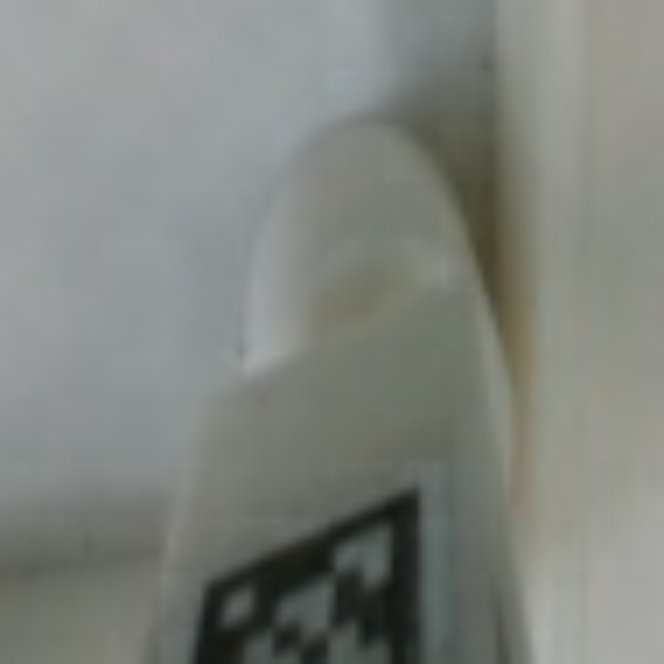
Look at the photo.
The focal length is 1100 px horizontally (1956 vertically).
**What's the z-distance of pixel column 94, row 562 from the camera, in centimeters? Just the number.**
16

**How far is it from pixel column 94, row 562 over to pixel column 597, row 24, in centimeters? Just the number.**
8

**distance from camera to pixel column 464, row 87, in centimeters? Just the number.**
15

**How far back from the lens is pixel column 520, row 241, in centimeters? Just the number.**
14

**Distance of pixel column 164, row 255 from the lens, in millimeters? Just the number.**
150

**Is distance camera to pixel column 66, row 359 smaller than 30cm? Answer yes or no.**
Yes.

